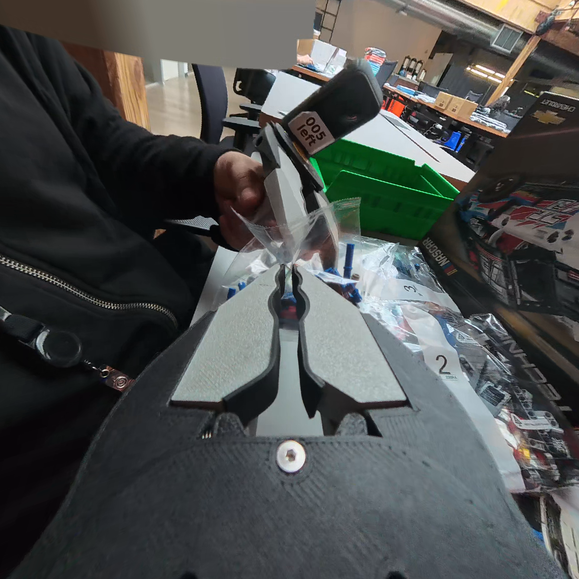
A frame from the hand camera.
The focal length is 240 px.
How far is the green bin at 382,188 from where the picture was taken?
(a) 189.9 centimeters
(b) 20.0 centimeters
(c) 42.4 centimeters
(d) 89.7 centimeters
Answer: c
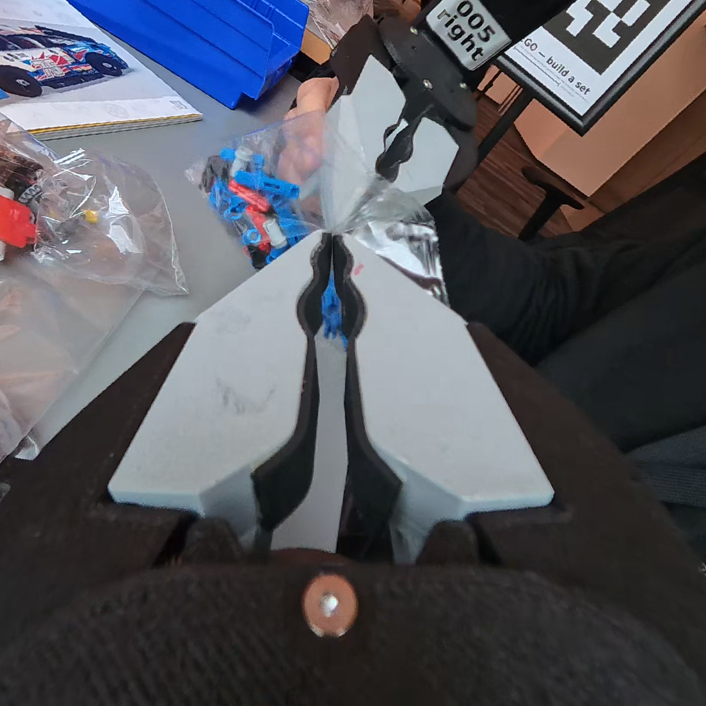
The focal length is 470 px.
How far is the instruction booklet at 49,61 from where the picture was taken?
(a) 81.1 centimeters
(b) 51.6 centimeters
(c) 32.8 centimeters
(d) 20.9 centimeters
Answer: c
